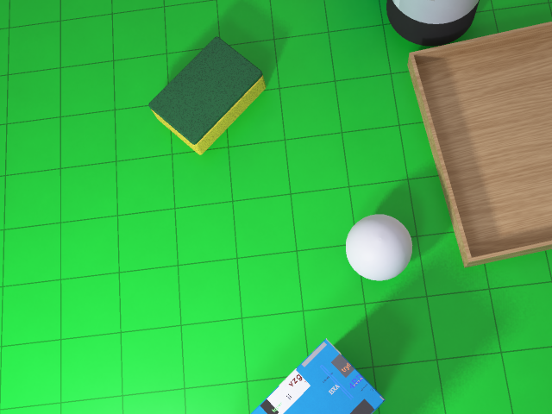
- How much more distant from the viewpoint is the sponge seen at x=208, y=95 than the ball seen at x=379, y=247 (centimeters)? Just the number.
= 8.3
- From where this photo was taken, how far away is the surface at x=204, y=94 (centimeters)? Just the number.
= 63.3
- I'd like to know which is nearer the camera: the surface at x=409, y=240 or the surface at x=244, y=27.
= surface at x=409, y=240
